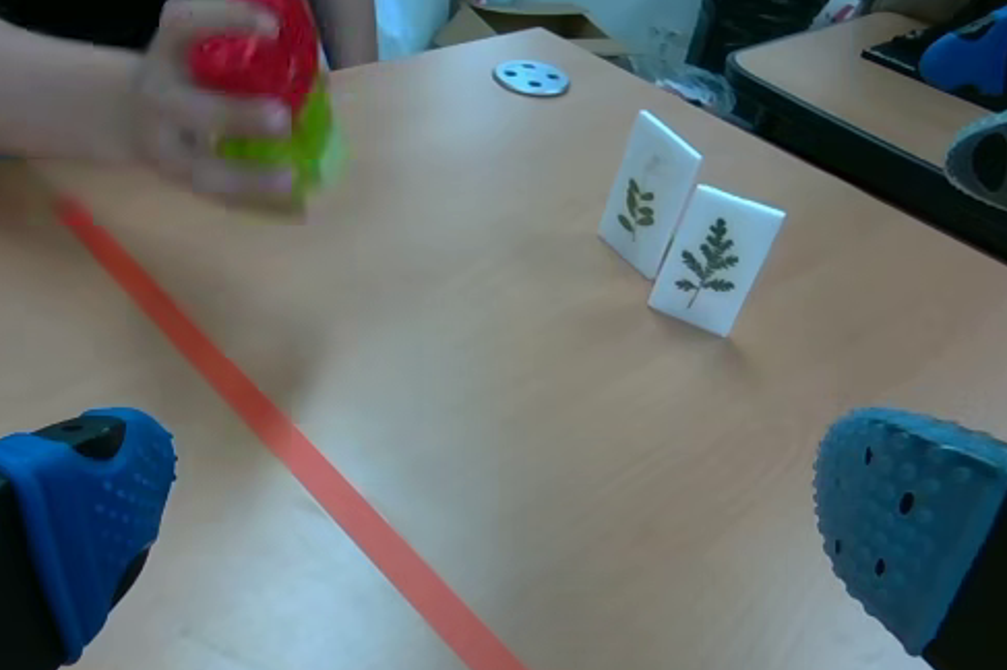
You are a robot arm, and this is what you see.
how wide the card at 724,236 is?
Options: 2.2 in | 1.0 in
2.2 in
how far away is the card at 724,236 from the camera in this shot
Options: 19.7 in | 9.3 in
19.7 in
